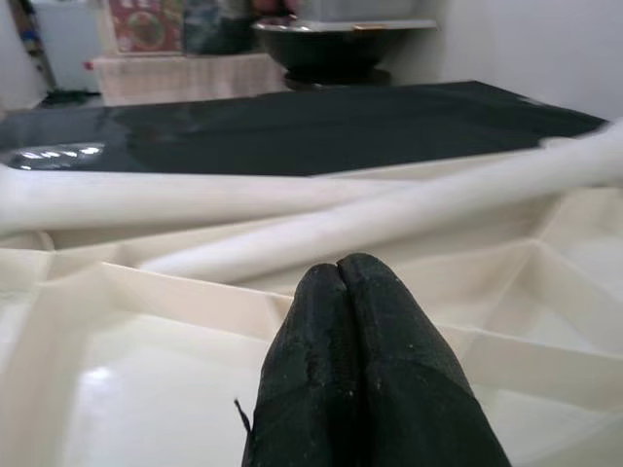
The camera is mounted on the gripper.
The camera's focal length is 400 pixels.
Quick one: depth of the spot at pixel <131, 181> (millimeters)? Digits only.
246
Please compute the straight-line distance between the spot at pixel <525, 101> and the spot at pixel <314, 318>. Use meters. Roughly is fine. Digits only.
0.76
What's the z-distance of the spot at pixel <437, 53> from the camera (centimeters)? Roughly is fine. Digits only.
89
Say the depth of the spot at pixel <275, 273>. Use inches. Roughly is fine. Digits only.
9
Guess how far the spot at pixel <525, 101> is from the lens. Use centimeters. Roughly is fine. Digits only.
69
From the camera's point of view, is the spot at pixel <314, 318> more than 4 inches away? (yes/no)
No.
